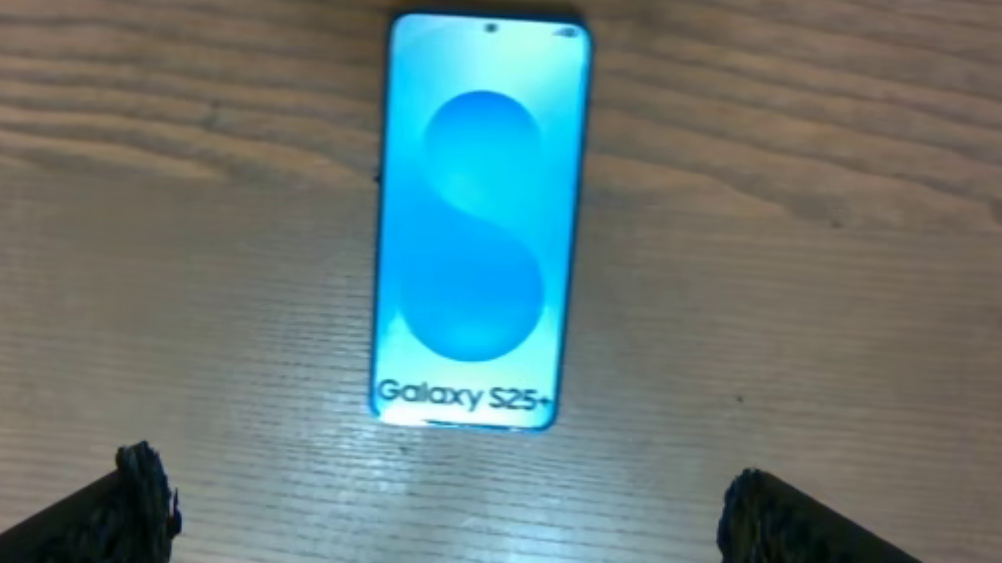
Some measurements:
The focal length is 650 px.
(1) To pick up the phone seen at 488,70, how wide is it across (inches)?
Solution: Around 2.9 in across.
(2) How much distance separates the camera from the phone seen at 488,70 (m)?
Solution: Roughly 0.235 m from the viewpoint.
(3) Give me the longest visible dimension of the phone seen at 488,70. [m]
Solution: Looks like 0.155 m.
